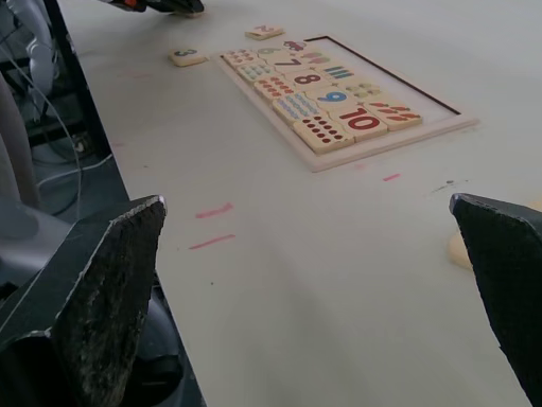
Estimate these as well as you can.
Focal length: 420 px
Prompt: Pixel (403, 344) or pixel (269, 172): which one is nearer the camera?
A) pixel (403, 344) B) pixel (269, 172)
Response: A) pixel (403, 344)

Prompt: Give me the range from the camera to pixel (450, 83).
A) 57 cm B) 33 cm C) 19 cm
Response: B) 33 cm

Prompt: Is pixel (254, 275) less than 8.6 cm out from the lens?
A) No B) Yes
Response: A) No

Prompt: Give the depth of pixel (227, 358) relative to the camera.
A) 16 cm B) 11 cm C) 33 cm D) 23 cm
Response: A) 16 cm

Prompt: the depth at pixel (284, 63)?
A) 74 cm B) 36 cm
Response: B) 36 cm

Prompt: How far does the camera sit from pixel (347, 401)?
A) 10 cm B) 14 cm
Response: B) 14 cm

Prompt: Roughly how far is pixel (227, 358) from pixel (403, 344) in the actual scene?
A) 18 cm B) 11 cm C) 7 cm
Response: C) 7 cm

